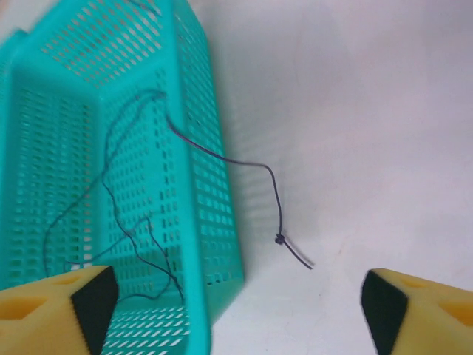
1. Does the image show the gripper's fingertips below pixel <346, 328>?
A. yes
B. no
B
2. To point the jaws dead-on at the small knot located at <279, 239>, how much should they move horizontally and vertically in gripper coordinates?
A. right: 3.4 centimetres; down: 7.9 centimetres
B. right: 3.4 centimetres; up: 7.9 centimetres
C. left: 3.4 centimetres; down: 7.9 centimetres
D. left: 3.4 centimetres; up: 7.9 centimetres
A
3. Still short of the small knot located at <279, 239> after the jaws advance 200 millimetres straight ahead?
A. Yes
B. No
B
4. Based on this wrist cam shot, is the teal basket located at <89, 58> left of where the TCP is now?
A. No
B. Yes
B
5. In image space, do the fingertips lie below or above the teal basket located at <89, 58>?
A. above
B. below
B
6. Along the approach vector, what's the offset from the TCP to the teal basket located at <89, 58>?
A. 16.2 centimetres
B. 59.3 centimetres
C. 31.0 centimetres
C
